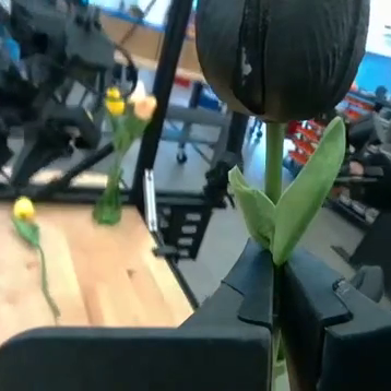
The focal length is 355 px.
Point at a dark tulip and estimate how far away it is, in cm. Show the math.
Location: (281, 52)
Edge pixels: (199, 60), (362, 60)
Apparent size = 362 - 199 = 163 px
True size ≈ 4.1 cm
Depth = focal length * true size / apparent size = 355 * 4.1 / 163 = 8.9 cm
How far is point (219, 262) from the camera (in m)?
2.500
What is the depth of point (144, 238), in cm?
82.8
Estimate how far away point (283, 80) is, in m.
0.085
